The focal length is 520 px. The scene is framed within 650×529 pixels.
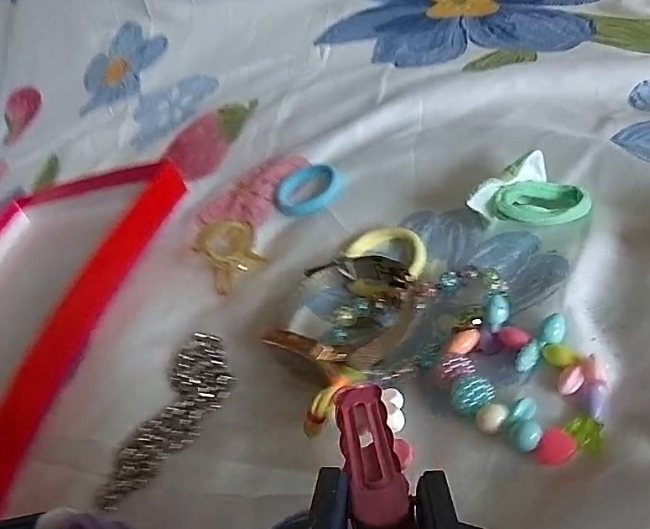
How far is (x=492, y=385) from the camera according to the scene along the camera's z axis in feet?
0.509

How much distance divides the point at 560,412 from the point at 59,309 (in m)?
0.230

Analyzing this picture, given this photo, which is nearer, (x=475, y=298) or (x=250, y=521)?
(x=250, y=521)

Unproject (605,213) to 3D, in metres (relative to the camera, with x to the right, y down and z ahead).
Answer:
(0.115, -0.025, 0.192)

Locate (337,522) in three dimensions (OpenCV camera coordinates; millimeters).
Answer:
(2, 50, 92)

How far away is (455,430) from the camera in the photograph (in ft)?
0.487

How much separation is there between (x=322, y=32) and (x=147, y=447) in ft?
1.393

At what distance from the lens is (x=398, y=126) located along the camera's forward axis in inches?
11.81

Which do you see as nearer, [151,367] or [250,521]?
[250,521]

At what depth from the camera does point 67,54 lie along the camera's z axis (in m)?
0.614

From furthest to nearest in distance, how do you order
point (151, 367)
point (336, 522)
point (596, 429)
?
point (151, 367) > point (596, 429) > point (336, 522)

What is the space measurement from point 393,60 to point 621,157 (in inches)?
9.06

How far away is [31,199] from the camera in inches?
15.71

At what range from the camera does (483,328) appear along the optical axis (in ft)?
0.563

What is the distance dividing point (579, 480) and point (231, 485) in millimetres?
109

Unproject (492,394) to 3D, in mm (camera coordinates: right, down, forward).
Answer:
(52, 40, 151)

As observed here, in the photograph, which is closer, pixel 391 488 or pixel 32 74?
pixel 391 488

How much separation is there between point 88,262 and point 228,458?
0.146 meters

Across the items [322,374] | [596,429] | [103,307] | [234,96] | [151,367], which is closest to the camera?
[596,429]

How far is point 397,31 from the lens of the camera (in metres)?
0.428

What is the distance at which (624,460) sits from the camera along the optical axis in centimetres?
11.9

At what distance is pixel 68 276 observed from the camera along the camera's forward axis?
31.6cm

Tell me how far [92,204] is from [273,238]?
0.602 feet
